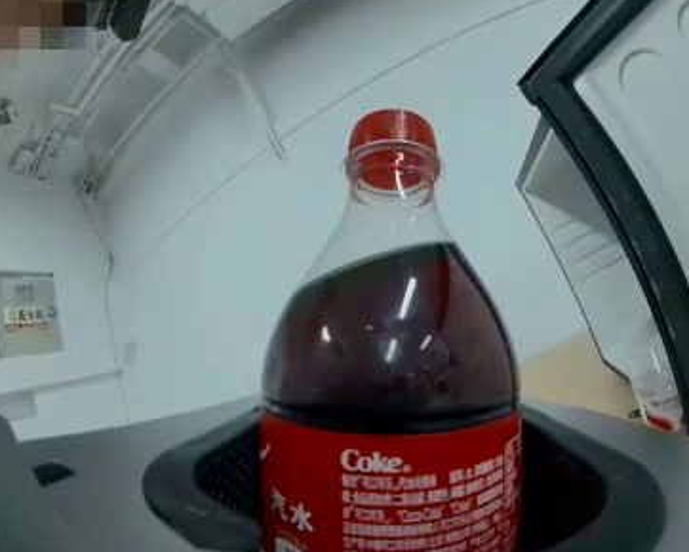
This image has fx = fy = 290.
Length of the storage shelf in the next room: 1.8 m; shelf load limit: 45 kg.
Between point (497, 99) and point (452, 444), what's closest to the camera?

Point (452, 444).

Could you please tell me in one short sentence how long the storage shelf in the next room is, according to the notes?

The storage shelf in the next room is 1.8 m long.

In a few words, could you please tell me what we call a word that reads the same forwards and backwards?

A palindrome

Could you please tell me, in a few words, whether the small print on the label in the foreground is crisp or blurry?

Rather blurry

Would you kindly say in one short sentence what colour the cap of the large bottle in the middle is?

The cap is red.

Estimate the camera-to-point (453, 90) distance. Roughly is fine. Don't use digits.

One hundred eight centimetres.

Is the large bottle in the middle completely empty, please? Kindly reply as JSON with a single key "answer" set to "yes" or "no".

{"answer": "no"}

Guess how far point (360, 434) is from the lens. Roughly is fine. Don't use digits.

Seven centimetres.

